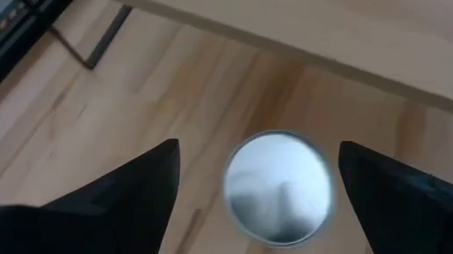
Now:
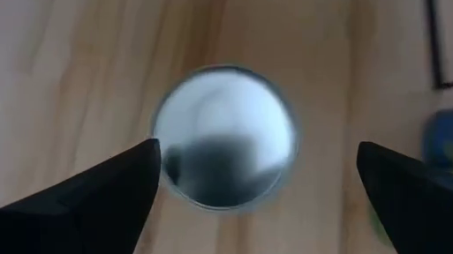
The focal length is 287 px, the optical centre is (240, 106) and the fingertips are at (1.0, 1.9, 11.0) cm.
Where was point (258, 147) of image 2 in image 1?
[300, 198]
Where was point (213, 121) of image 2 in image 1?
[268, 172]
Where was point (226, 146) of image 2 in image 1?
[274, 193]
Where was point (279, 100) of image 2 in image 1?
[323, 165]
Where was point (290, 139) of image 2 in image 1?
[329, 200]
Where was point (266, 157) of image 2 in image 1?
[307, 208]
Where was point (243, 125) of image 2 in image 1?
[290, 179]
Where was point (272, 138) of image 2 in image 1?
[314, 195]
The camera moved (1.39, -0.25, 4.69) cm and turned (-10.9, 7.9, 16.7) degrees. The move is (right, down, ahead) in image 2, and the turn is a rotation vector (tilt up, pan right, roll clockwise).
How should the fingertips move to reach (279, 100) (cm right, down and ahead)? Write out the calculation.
In image 1: (323, 165)
Lens distortion: too large to triangulate
Estimated depth ≈ 13.6 cm
Right of the camera = (x - centre x) * depth / focal length = (279 - 240) * 13.6 / 287 = 1.8 cm
Down from the camera = (y - centre y) * depth / focal length = (100 - 106) * 13.6 / 287 = -0.3 cm
From the fingertips = (right, down, depth) - fingertips = (1.8, -0.3, 13.6) - (1.0, 1.9, 11.0) = (0.8, -2.2, 2.6) cm
If I closed now, would that point be between the fingertips? no
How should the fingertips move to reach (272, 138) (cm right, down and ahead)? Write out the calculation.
In image 1: (314, 195)
Lens distortion: small, but there's too little parallax to triangulate reliably
Estimated depth ≈ 13.4 cm
Right of the camera = (x - centre x) * depth / focal length = (272 - 240) * 13.4 / 287 = 1.5 cm
Down from the camera = (y - centre y) * depth / focal length = (138 - 106) * 13.4 / 287 = 1.5 cm
From the fingertips = (right, down, depth) - fingertips = (1.5, 1.5, 13.4) - (1.0, 1.9, 11.0) = (0.5, -0.4, 2.4) cm
If I closed now, would that point be between the fingertips? no
